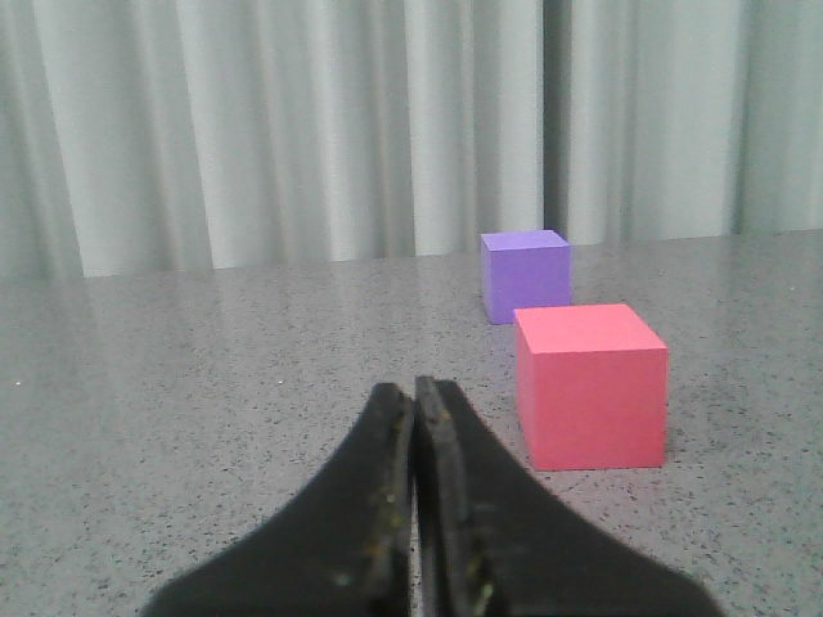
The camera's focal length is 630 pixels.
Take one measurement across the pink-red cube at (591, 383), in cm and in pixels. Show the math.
Physical size: about 8.1 cm
Opposite edges: (590, 306), (594, 468)
Apparent size = sqrt((594 - 590)^2 + (468 - 306)^2) = 162 px
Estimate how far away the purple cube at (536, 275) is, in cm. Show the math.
Physical size: about 6.5 cm
Opposite edges: (484, 279), (570, 274)
Apparent size = sqrt((570 - 484)^2 + (279 - 274)^2) = 86 px
Depth = focal length * physical size / apparent size = 630 * 6.5 / 86 = 47.6 cm
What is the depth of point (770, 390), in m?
0.361
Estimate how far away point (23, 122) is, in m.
0.679
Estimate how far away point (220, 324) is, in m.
0.530
